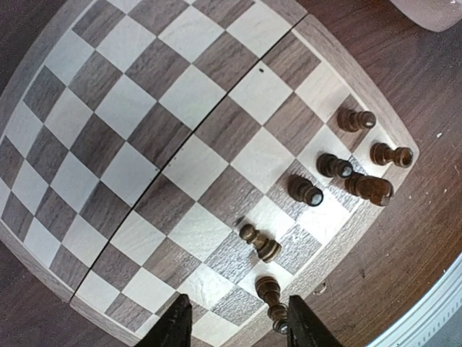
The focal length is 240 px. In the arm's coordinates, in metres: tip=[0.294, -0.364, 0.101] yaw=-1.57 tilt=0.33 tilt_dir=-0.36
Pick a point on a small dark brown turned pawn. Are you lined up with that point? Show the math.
Small dark brown turned pawn: at (382, 155)
Going straight down, the gripper lands at: (228, 249)
Gap right in the image ~ 0.105 m
Gap up in the image ~ 0.065 m
Image right, in the arm's axes = (cos(yaw), sin(yaw)) = (cos(-1.57), sin(-1.57)) = (0.001, -1.000)
Image up, in the arm's axes = (-sin(yaw), cos(yaw)) = (1.000, 0.001)
Move = gap right * image right + gap up * image up = 0.105 * (0.001, -1.000) + 0.065 * (1.000, 0.001) = (0.065, -0.105) m
New position = tip + move = (0.294, -0.364) + (0.065, -0.105) = (0.359, -0.469) m
Distance to move = sqrt(0.065**2 + (-0.105)**2) = 0.123 m
Lined up (within 0.02 m)? 0.123 >= 0.02, so no
